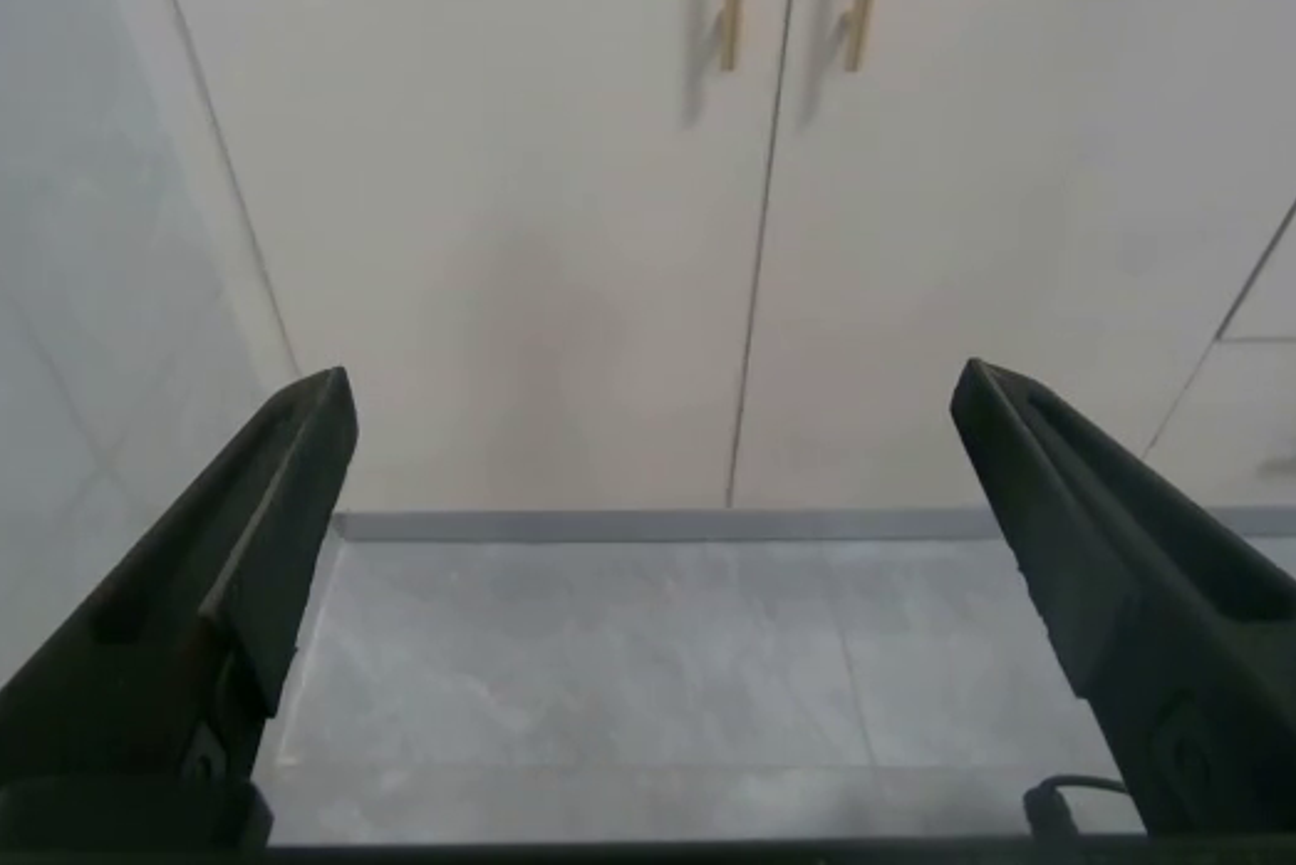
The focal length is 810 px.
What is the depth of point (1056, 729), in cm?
75.7
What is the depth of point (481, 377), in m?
0.69
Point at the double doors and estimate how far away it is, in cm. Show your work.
Pixel: (551, 246)
Edge pixels: (261, 241), (1265, 241)
Apparent size = 1265 - 261 = 1004 px
Physical size ~ 76.5 cm
Distance = focal length * physical size / apparent size = 810 * 76.5 / 1004 = 61.7 cm
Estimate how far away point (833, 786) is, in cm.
71.7
